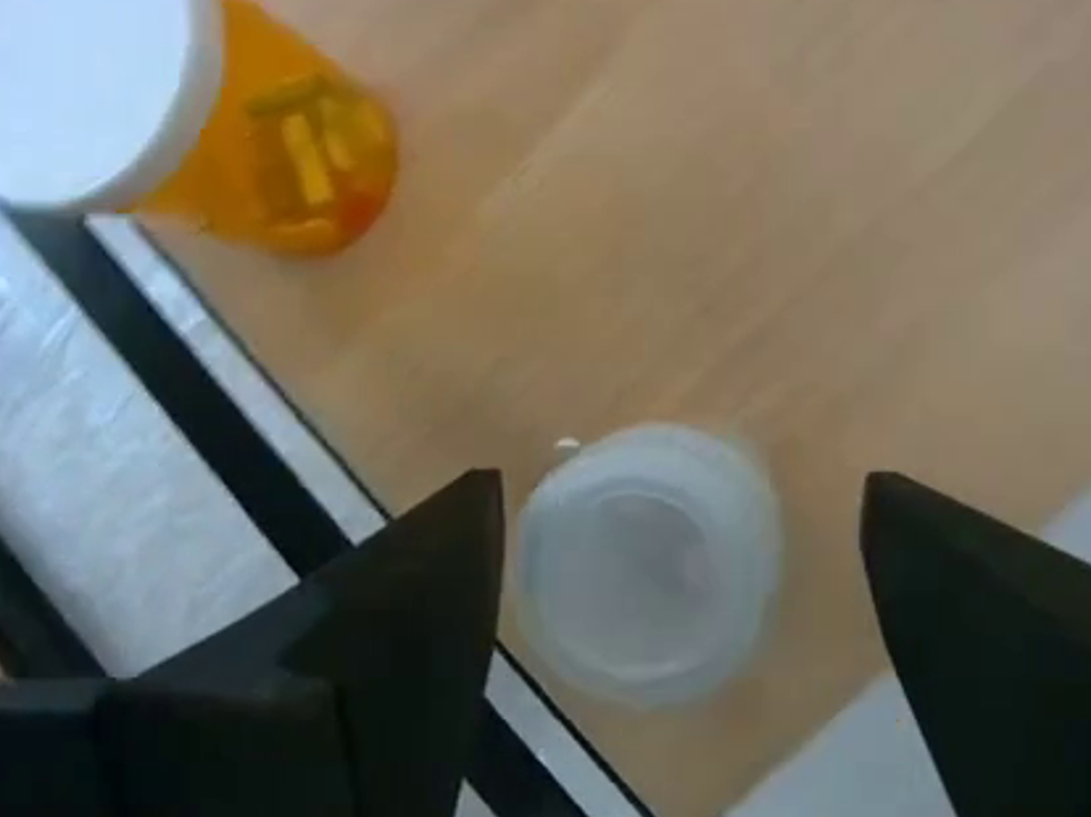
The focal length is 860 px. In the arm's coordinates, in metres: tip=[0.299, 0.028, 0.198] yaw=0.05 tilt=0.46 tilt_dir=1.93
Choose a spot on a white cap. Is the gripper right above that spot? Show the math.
White cap: at (64, 30)
Where the gripper would land: (705, 485)
Gap right in the image ≈ -0.083 m
Gap up in the image ≈ 0.064 m
Image right, in the arm's axes = (cos(yaw), sin(yaw)) = (cos(0.05), sin(0.05)) = (0.999, 0.050)
Image up, in the arm's axes = (-sin(yaw), cos(yaw)) = (-0.050, 0.999)
Move = gap right × image right + gap up × image up = -0.083 × (0.999, 0.050) + 0.064 × (-0.050, 0.999) = (-0.086, 0.060) m
Goal = tip + move = (0.299, 0.028) + (-0.086, 0.060) = (0.213, 0.088) m
Distance to move = √((-0.086)² + 0.060²) = 0.105 m
Lined up (within 0.02 m)? 0.105 ≥ 0.02, so no
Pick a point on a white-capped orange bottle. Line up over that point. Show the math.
White-capped orange bottle: at (122, 96)
Where the gripper would land: (705, 485)
Gap right in the image ≈ -0.074 m
Gap up in the image ≈ 0.055 m
Image right, in the arm's axes = (cos(yaw), sin(yaw)) = (cos(0.05), sin(0.05)) = (0.999, 0.050)
Image up, in the arm's axes = (-sin(yaw), cos(yaw)) = (-0.050, 0.999)
Move = gap right × image right + gap up × image up = -0.074 × (0.999, 0.050) + 0.055 × (-0.050, 0.999) = (-0.077, 0.051) m
Goal = tip + move = (0.299, 0.028) + (-0.077, 0.051) = (0.222, 0.079) m
Distance to move = √((-0.077)² + 0.051²) = 0.092 m
Lined up already (within 0.02 m)? 0.092 ≥ 0.02, so no
